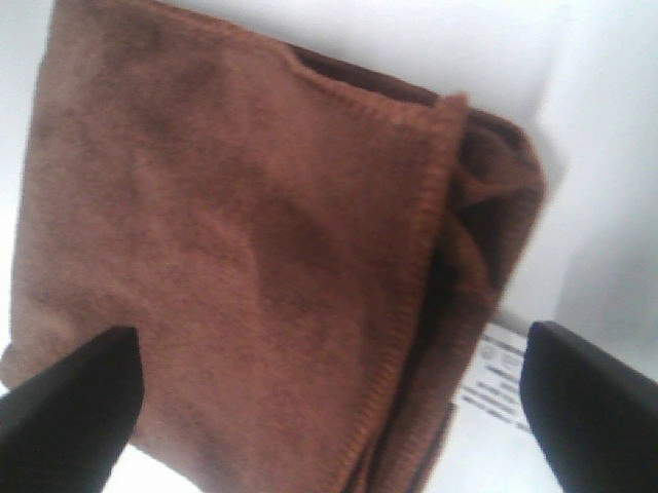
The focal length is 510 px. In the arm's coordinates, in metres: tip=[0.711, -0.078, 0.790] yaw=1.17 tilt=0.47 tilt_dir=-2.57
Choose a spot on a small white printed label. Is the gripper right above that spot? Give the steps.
Small white printed label: pixel (501, 383)
Spot straight below the gripper: (367, 327)
Gap right in the image ~ 0.037 m
Gap up in the image ~ -0.015 m
Image right, in the arm's axes = (cos(yaw), sin(yaw)) = (cos(1.17), sin(1.17)) = (0.390, 0.921)
Image up, in the arm's axes = (-sin(yaw), cos(yaw)) = (-0.921, 0.390)
Move = gap right * image right + gap up * image up = 0.037 * (0.390, 0.921) + (-0.015) * (-0.921, 0.390) = (0.028, 0.028) m
Goal = tip + move = (0.711, -0.078) + (0.028, 0.028) = (0.739, -0.050) m
Distance to move = sqrt(0.028**2 + 0.028**2) = 0.040 m
Lined up (within 0.02 m)? 0.040 >= 0.02, so no
